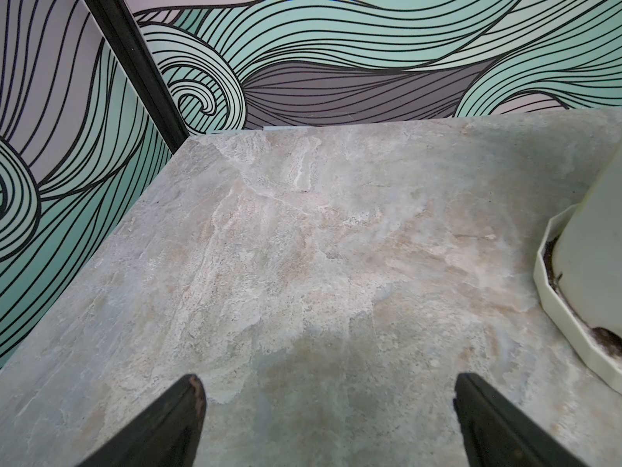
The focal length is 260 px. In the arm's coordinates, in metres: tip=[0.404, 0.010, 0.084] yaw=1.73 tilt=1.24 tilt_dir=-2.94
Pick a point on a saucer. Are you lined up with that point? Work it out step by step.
Saucer: pixel (566, 315)
Going straight down, the gripper lands at: (345, 430)
Gap right in the picture ≈ 0.143 m
Gap up in the picture ≈ 0.051 m
Picture right, in the arm's axes = (cos(yaw), sin(yaw)) = (cos(1.73), sin(1.73)) = (-0.159, 0.987)
Picture up, in the arm's axes = (-sin(yaw), cos(yaw)) = (-0.987, -0.159)
Move = gap right * picture right + gap up * picture up = 0.143 * (-0.159, 0.987) + 0.051 * (-0.987, -0.159) = (-0.073, 0.133) m
Target = tip + move = (0.404, 0.010) + (-0.073, 0.133) = (0.331, 0.143) m
Distance to move = sqrt((-0.073)^2 + 0.133^2) = 0.152 m
Lined up (within 0.02 m)? 0.152 >= 0.02, so no
